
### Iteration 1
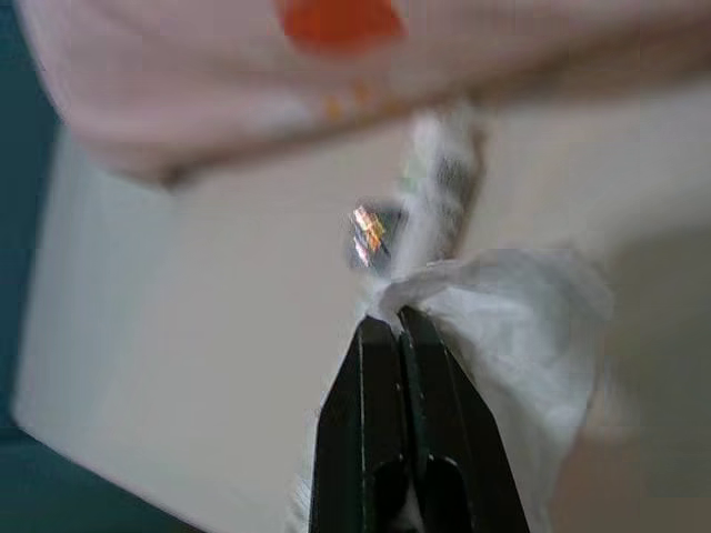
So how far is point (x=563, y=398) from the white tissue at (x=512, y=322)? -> I get 0.8 in.
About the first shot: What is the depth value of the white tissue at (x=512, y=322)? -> 3.9 in, roughly.

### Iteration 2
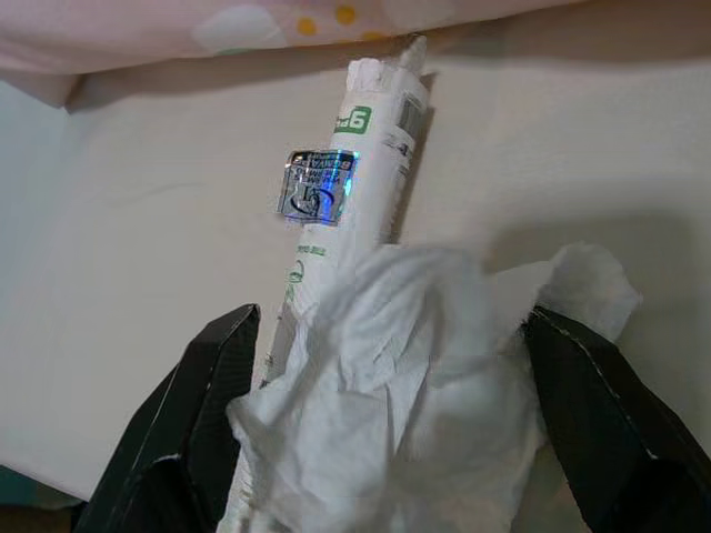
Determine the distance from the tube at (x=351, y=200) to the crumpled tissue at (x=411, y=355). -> My estimate is 1.9 in.

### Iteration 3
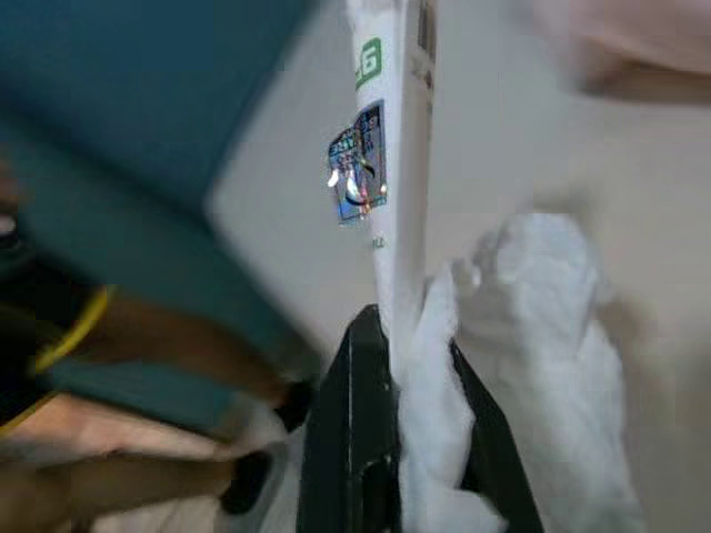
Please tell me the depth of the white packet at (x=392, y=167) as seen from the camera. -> Roughly 3.6 in.
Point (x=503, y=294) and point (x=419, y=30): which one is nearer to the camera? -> Point (x=419, y=30), it seems.

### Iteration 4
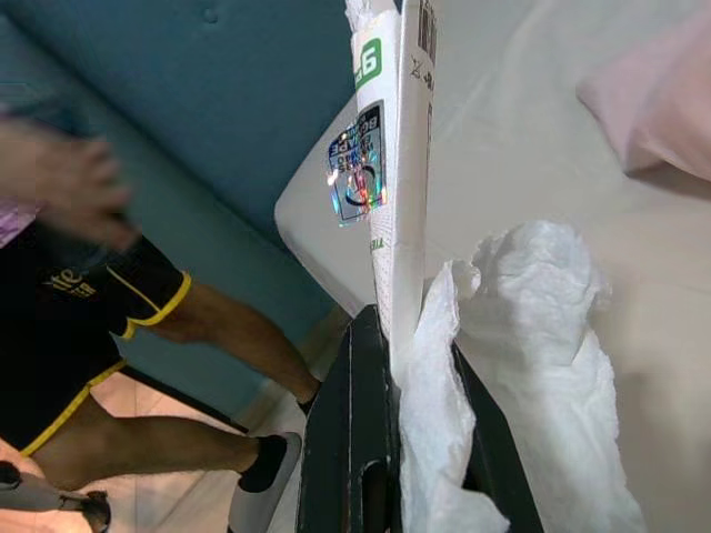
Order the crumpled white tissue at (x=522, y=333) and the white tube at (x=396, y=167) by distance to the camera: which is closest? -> The nearer one is the white tube.
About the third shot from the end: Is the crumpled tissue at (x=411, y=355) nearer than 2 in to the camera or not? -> No.
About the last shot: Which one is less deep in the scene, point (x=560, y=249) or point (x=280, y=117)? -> That would be point (x=560, y=249).
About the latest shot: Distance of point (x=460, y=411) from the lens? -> Point (x=460, y=411) sits about 2.7 in away.
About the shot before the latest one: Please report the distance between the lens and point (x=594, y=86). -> I'd say 9.8 in.
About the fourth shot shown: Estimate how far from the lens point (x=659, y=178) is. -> About 12.8 in.
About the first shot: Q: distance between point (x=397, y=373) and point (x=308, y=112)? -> Straight line: 5.6 in.
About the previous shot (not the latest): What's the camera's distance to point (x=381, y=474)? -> Around 2.5 in.
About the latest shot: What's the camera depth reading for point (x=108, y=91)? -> Its depth is about 33.8 in.
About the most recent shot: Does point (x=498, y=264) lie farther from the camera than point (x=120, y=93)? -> No.
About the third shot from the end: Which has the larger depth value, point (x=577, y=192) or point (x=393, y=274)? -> It would be point (x=577, y=192).
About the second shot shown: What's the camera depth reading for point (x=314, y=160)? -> 4.8 in from the camera.
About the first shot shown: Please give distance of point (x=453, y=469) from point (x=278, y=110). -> About 6.6 in.
